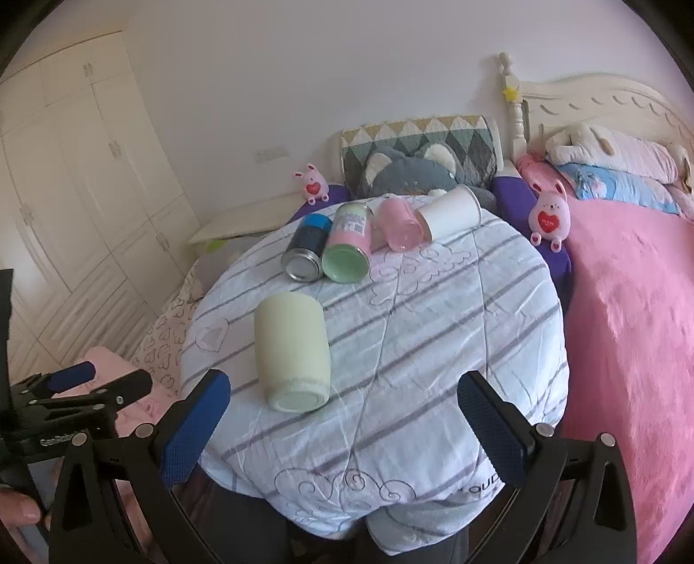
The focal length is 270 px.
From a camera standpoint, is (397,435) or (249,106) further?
(249,106)

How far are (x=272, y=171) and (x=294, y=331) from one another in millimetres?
1531

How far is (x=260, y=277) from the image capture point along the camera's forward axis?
0.455 m

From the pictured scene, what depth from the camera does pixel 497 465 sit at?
0.065m

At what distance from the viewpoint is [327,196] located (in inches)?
41.87

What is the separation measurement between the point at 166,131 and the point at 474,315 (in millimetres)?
2249

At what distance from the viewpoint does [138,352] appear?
1125 millimetres

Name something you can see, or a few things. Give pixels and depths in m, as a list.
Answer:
- pale green cup (293, 349): 0.230 m
- striped round table cloth (435, 346): 0.259 m
- blue-topped can (305, 252): 0.379 m

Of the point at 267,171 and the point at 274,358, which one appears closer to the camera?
the point at 274,358

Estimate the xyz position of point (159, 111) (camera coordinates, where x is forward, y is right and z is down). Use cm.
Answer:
(137.1, -138.7, -130.1)

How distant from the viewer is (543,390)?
0.197 meters

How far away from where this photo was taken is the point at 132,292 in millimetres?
1461

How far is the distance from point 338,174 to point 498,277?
1031mm

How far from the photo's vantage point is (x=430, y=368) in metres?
0.241

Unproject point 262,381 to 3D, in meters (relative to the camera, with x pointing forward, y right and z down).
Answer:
(0.225, -0.076, 0.088)

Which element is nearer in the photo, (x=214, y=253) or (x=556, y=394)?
(x=556, y=394)

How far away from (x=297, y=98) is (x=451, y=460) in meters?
1.527

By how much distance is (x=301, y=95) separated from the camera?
3.800 ft
